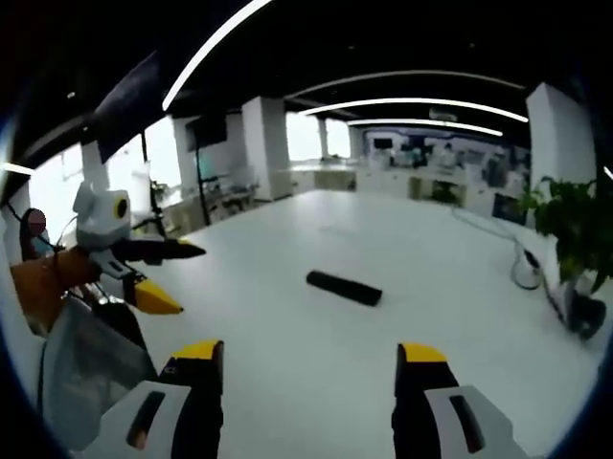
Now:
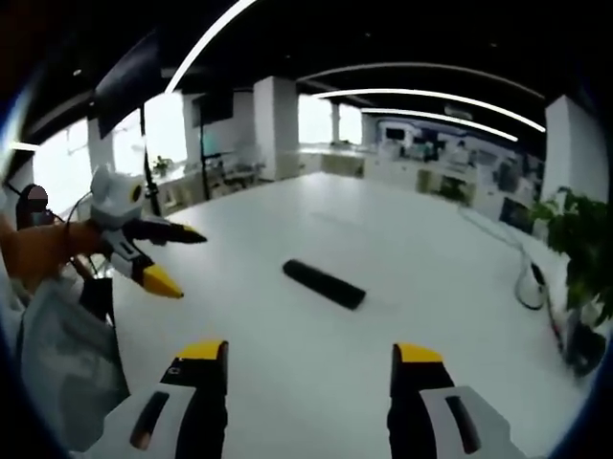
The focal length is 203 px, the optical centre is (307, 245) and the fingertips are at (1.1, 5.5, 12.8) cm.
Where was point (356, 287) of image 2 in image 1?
[372, 287]
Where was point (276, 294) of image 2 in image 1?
[300, 302]
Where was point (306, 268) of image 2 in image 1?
[327, 276]
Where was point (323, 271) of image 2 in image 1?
[341, 277]
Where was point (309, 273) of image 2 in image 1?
[330, 281]
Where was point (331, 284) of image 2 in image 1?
[351, 287]
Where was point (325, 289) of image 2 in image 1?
[346, 292]
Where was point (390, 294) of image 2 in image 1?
[402, 290]
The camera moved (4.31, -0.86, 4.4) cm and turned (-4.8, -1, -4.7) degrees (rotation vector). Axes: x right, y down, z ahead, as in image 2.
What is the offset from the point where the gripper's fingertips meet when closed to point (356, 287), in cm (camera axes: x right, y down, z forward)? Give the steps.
Same point in image 1: (372, 287)
Lens distortion: too large to triangulate
Depth: about 30.9 cm
Right of the camera: about 7.7 cm
Down from the camera: about 6.7 cm
From the fingertips = (right, down, depth) - fingertips = (7.7, 6.7, 30.9) - (1.1, 5.5, 12.8) = (6.6, 1.2, 18.1) cm
Between the fingers? no
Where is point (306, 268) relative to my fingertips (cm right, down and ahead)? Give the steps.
Same point in image 1: (327, 276)
Lens distortion: small
Corrected for the turn = (327, 276) rotated by (4.8, 1, 4.7) degrees = (328, 260)
Shift in x = 328 - 306 = 22 px
Pixels from centre = 328 - 307 = 21 px
Depth = (focal length * move right - pixels from centre * move ahead) / shift = (203 * 4.31 - 21 * 4.4) / 22 = (874.93 - 92.4) / 22 = 782.53 / 22 = 35.6 cm
Right of the camera = (x - centre x) * depth / focal length = (306 - 307) * 35.6 / 203 = -0.2 cm
Down from the camera = (y - centre y) * depth / focal length = (268 - 245) * 35.6 / 203 = 4.0 cm
From the fingertips = (right, down, depth) - fingertips = (-0.2, 4.0, 35.6) - (1.1, 5.5, 12.8) = (-1.3, -1.5, 22.8) cm
Between the fingers? no
